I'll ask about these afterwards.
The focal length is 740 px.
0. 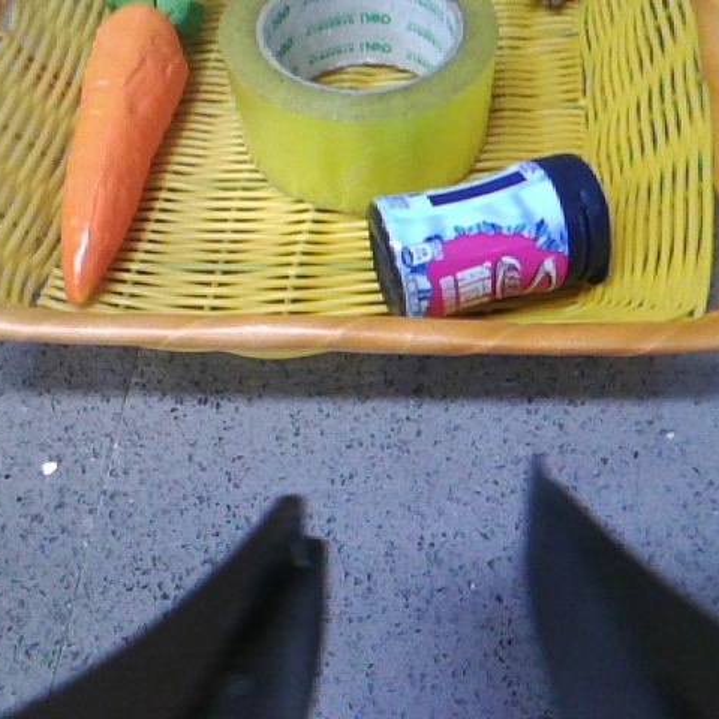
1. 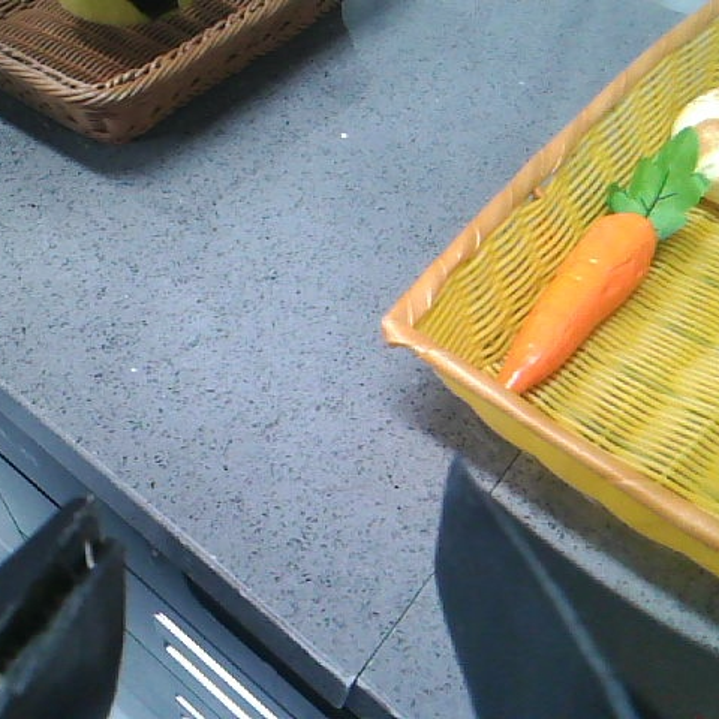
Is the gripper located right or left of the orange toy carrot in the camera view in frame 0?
right

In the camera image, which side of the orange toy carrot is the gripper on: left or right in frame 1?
left

